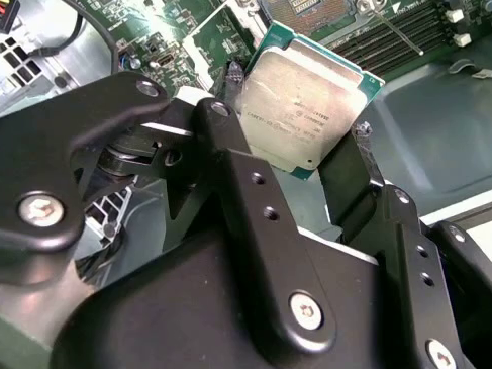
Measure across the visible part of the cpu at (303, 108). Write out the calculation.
True size: about 4.3 cm
Opposite edges: (245, 75), (345, 132)
Size in pixels = sqrt((345 - 245)^2 + (132 - 75)^2) = 115 px
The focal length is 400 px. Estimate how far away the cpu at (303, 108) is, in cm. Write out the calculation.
Distance = focal length * true size / size in pixels = 400 * 4.3 / 115 = 15.0 cm
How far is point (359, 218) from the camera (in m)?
0.13
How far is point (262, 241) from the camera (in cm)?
7.3
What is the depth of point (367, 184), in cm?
13.0
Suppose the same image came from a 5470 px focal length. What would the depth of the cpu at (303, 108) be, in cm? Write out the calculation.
Distance = focal length * true size / size in pixels = 5470 * 4.3 / 115 = 204.5 cm
